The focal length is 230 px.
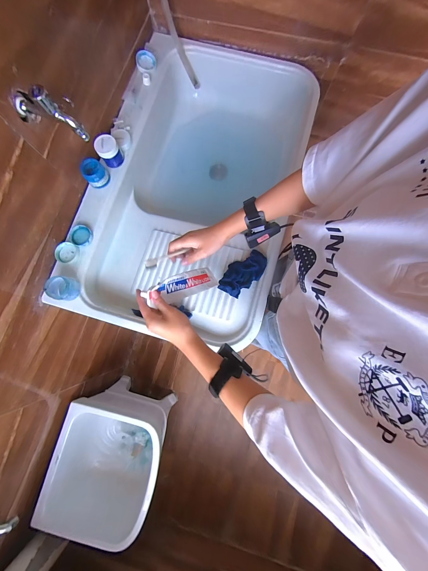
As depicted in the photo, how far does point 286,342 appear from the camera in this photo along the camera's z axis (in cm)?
29.7

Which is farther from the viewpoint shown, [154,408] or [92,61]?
[154,408]

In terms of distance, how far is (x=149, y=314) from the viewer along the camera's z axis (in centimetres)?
41.0

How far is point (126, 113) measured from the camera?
26.90 inches

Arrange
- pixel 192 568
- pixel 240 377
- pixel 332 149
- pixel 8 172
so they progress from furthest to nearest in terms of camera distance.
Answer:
pixel 192 568, pixel 8 172, pixel 240 377, pixel 332 149

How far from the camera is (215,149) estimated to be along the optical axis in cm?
94.3

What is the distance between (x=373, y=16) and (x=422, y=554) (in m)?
1.039

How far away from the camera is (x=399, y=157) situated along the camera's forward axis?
0.219 m

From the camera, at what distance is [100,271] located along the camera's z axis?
2.250 feet

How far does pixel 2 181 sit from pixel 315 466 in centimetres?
64.9

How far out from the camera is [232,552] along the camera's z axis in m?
1.151

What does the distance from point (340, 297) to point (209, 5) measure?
957 mm

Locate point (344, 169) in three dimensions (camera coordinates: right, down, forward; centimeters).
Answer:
(16.4, -14.6, 28.7)

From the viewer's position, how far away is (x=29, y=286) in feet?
1.889

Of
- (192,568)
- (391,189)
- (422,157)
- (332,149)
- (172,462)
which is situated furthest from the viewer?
(172,462)

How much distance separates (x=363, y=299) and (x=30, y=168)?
64.3cm

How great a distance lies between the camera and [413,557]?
0.143 meters

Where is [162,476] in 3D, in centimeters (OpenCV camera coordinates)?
(-27.8, 103.8, 128.7)

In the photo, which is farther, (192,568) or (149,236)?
(192,568)

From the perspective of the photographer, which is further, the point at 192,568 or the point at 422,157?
the point at 192,568

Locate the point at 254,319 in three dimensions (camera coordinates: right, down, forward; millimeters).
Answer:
(102, 85, 582)

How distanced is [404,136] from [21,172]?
2.060 feet

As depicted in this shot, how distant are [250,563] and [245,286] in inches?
55.48
